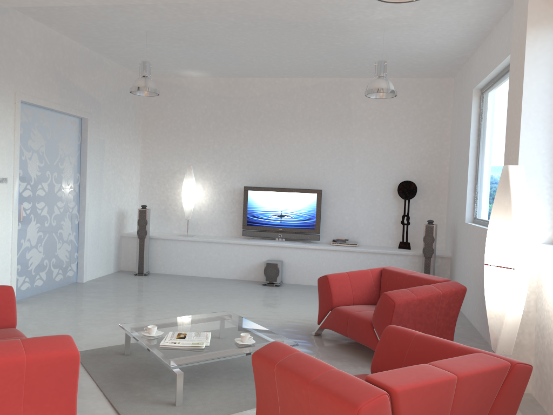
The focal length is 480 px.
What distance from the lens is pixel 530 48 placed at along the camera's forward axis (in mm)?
3744

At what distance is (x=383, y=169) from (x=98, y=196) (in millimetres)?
4707

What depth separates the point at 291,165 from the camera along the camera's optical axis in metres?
8.43

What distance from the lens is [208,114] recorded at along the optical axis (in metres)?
8.68

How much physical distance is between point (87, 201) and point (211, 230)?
7.54 feet

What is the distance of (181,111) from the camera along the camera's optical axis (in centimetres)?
877

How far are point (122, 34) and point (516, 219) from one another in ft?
17.6

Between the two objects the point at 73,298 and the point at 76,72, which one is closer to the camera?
the point at 73,298

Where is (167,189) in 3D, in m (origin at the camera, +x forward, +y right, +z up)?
(8.85, -2.01, 0.32)

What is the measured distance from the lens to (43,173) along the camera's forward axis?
20.9ft

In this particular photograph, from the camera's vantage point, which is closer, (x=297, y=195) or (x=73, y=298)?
(x=73, y=298)

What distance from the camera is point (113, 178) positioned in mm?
7987

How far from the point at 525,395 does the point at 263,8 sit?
14.6ft

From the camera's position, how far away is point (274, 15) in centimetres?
544

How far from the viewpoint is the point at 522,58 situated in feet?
12.5

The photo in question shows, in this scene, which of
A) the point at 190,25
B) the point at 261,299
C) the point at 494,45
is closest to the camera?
the point at 494,45

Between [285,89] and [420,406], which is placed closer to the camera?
[420,406]

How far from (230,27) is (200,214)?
12.4 feet

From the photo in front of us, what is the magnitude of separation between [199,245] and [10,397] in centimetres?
578

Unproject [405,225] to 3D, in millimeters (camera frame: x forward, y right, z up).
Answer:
(8125, 2194, -307)

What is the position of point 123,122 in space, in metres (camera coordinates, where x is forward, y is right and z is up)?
(8.25, -2.63, 1.46)

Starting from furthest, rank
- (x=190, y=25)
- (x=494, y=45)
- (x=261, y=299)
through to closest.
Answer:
(x=261, y=299), (x=190, y=25), (x=494, y=45)

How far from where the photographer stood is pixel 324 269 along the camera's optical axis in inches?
307
